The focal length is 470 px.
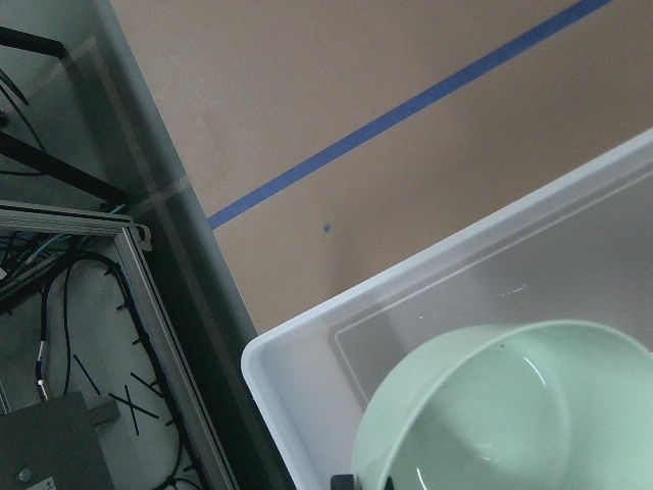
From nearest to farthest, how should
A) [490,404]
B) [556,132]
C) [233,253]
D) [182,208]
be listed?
[490,404]
[556,132]
[233,253]
[182,208]

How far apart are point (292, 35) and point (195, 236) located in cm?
100.9

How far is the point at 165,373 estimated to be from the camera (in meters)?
1.190

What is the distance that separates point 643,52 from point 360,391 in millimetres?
266

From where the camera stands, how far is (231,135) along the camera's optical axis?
13.77 inches

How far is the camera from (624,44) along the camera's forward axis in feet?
0.902

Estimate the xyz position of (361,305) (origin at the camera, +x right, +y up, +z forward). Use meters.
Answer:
(0.023, -0.039, 0.318)

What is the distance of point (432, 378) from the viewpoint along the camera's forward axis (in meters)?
0.166

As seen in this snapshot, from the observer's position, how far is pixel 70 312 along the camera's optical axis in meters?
1.280

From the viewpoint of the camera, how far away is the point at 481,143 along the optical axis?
29.8 centimetres

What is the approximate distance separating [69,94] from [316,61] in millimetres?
1389

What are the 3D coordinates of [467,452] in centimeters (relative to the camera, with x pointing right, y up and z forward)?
(6.5, -9.4, 21.8)

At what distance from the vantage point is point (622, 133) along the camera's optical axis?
27.5 centimetres

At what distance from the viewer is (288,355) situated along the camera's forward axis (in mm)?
330

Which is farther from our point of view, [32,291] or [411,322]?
[32,291]

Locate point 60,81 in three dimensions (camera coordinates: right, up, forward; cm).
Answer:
(-81.5, 51.0, 144.7)

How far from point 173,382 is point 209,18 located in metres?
1.012

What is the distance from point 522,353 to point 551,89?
0.167 meters

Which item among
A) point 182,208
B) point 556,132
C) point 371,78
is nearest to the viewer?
point 556,132

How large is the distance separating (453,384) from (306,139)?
194mm

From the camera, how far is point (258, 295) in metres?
0.341

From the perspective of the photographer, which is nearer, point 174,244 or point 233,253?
point 233,253

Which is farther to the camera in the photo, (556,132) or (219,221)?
(219,221)
